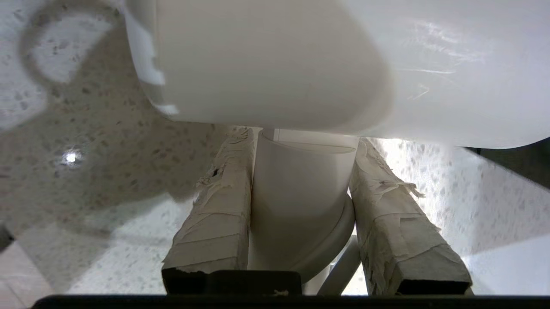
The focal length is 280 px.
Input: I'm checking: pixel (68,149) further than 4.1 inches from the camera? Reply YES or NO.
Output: YES
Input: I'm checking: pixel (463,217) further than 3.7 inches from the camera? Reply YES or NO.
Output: YES
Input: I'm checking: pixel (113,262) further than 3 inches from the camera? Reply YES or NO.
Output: YES
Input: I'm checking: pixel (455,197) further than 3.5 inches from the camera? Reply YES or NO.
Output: YES
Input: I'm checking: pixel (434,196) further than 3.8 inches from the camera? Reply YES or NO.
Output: YES
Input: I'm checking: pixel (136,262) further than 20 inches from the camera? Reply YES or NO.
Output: NO
